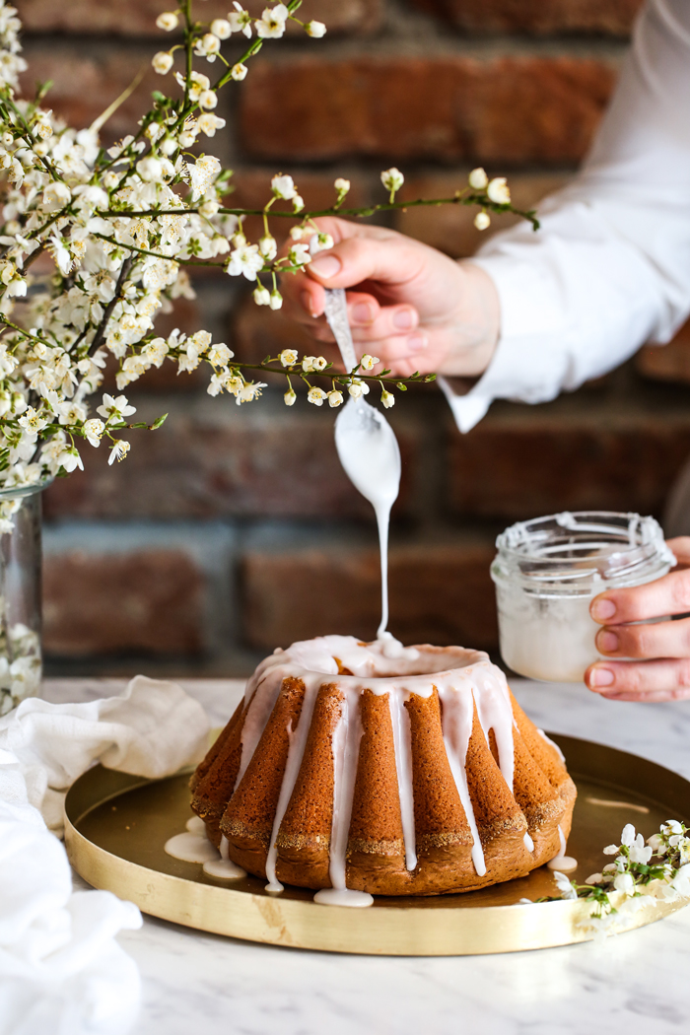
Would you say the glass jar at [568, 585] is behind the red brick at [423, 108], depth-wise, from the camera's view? nope
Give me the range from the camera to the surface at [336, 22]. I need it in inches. ~48.9 in
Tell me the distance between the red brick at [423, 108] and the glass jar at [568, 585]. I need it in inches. ~20.3 in
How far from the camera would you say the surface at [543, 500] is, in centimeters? ~131.9 cm
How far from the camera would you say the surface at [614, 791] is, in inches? ~33.9 in
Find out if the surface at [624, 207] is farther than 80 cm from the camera yep
